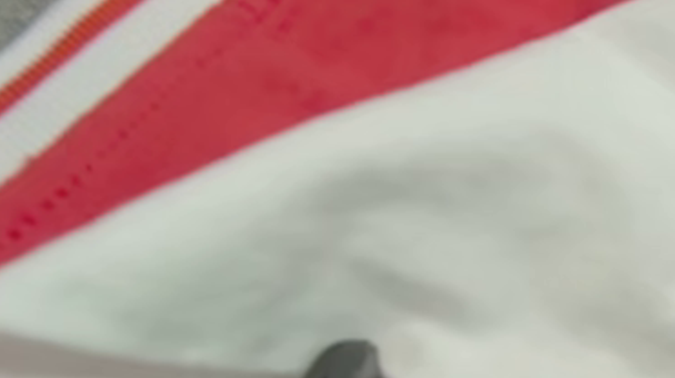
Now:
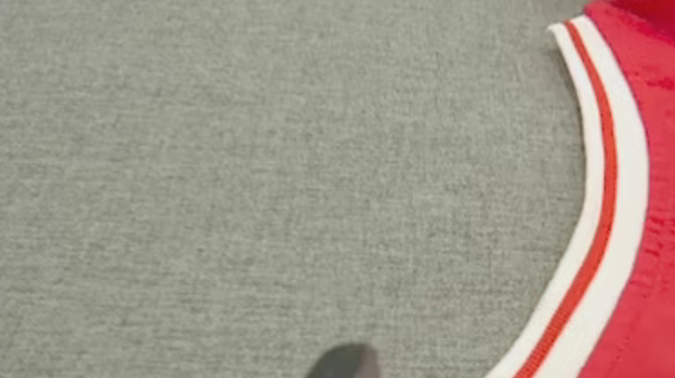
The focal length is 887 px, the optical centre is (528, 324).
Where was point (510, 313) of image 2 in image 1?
[5, 25]
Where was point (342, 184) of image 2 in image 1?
out of view
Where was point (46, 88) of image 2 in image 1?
out of view
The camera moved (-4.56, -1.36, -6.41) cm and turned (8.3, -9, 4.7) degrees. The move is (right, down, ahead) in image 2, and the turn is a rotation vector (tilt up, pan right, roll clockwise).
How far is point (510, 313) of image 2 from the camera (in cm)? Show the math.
Match in image 1: (5, 25)
Lens distortion: too large to triangulate
Depth by eye ≈ 18.7 cm
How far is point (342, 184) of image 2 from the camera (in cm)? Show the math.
Match in image 1: out of view, so can't triangulate
Depth by eye ≈ 20.7 cm
